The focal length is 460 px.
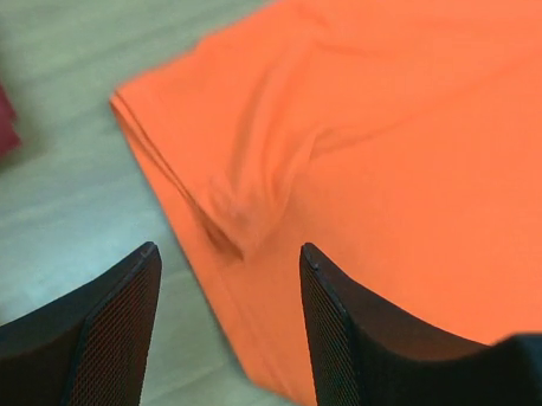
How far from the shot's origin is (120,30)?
25.5cm

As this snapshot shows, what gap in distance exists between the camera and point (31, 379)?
0.06 m

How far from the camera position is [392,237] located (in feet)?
0.88

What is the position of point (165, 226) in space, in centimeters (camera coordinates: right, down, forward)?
(-5.8, 1.3, 25.0)

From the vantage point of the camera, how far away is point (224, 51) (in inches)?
10.20

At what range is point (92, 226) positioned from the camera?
0.798ft

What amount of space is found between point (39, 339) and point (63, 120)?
7.87 inches

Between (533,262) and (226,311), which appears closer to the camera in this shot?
(226,311)

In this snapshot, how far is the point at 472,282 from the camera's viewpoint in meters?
0.28

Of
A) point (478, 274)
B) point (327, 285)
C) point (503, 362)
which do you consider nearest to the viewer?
point (503, 362)

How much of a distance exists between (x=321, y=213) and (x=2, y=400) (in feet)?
0.71

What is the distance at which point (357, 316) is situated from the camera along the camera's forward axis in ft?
0.29

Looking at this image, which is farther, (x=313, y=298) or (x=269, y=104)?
(x=269, y=104)

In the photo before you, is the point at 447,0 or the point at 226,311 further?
the point at 447,0

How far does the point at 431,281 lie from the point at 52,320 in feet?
0.76

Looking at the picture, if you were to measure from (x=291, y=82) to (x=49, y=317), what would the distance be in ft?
0.69

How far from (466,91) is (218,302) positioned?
194 millimetres

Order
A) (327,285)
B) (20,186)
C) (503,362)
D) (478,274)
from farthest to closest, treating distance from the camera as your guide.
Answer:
1. (478,274)
2. (20,186)
3. (327,285)
4. (503,362)

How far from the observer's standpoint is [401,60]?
11.07 inches

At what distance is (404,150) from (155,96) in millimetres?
145

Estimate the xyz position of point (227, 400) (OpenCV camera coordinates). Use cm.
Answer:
(-2.3, 10.6, 24.8)

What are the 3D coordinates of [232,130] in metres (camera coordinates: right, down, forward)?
(-0.022, -0.040, 0.255)

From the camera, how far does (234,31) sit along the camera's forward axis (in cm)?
26.2
